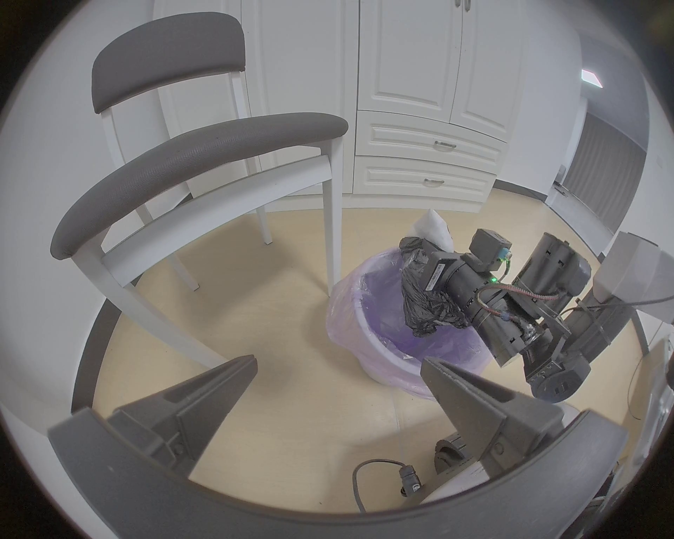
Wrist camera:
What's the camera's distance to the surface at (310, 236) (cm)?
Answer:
73.0 cm.
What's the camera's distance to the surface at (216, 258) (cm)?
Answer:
64.7 cm.
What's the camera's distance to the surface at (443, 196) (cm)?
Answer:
82.9 cm.
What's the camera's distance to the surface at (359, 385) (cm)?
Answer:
36.9 cm.
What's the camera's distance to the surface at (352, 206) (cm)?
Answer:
88.4 cm.
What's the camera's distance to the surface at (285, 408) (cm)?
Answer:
33.2 cm.
